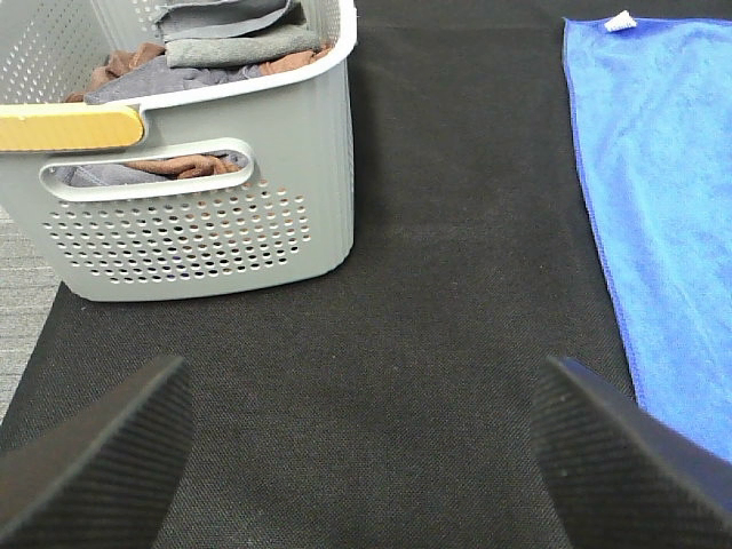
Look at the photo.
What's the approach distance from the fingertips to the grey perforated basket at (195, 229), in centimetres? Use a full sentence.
The grey perforated basket at (195, 229) lies ahead of the gripper tips, along the gripper axis, by 25.7 centimetres.
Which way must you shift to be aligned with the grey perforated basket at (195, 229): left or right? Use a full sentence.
In the photo, the grey perforated basket at (195, 229) is found to the left of the gripper.
